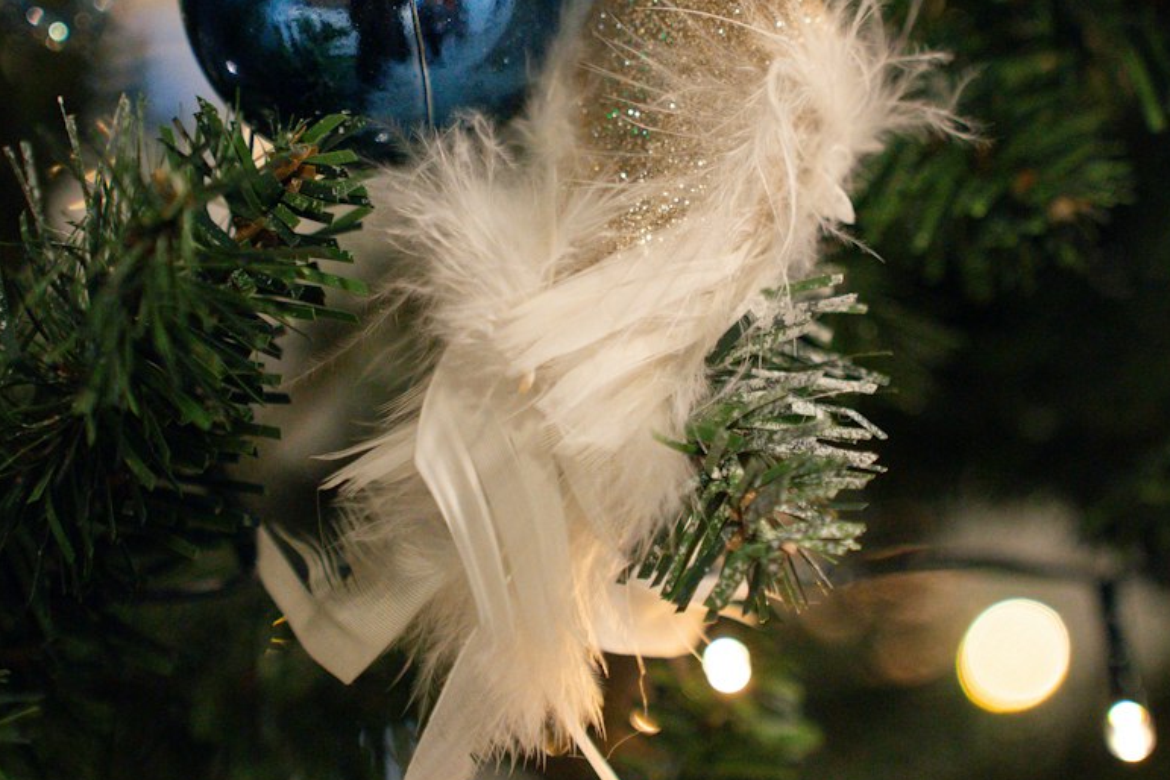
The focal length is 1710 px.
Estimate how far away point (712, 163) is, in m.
0.261
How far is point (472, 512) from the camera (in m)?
0.246
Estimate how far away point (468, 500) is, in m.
0.246
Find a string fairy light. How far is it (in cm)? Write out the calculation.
Position in the image: (1123, 686)
Edges: (1107, 578), (1137, 765)
Span in the image = sqrt((1137 - 1107)^2 + (765 - 578)^2) = 189 px
Actual span ≈ 3.5 cm
Depth = focal length * actual span / span in the image = 1710 * 3.5 / 189 = 31.7 cm
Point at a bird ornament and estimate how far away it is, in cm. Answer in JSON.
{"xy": [589, 314], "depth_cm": 24.8}
